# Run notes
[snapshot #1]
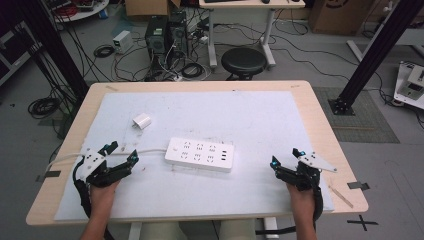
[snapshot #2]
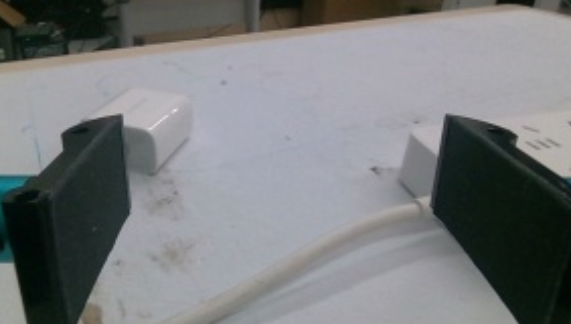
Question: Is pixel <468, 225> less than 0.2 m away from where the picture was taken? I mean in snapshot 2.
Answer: Yes.

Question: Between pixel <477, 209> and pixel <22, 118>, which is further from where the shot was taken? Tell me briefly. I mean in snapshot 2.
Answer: Measured from the camera, the farther of pixel <22, 118> and pixel <477, 209> is pixel <22, 118>.

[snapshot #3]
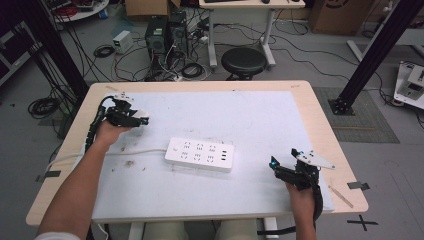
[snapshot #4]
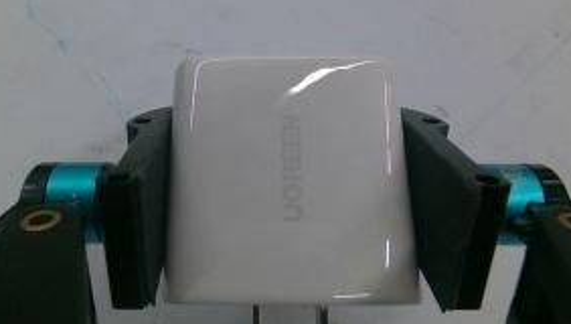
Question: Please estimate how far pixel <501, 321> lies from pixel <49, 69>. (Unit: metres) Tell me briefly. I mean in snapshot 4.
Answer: Between pixel <501, 321> and pixel <49, 69>, the distance is 0.186 m.

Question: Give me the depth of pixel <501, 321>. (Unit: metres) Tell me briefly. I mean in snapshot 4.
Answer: The distance between the lens and pixel <501, 321> is 0.148 m.

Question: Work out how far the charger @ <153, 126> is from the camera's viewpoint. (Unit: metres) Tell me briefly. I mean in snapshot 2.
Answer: The z-distance from the camera to the charger @ <153, 126> is 0.225 m.

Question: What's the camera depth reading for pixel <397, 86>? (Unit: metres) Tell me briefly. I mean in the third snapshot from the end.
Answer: Relative to the camera, pixel <397, 86> sits at a depth of 0.367 m.

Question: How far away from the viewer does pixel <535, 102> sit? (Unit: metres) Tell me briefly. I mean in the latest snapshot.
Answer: In camera coordinates, pixel <535, 102> has a depth of 0.183 m.

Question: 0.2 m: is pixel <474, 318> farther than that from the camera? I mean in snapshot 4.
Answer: No.

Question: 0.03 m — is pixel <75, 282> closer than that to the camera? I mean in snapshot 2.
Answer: No.

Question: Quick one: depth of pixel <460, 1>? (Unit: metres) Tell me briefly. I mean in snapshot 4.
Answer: Along the camera's viewing axis, pixel <460, 1> is 0.201 m out.

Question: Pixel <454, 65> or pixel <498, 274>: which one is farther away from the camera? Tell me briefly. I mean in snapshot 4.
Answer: Checking pixel <454, 65> against pixel <498, 274>, the farther from the camera turns out to be pixel <454, 65>.

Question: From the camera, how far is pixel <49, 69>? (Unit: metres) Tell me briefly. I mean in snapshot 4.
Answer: Pixel <49, 69> has a depth from the camera of 0.167 m.

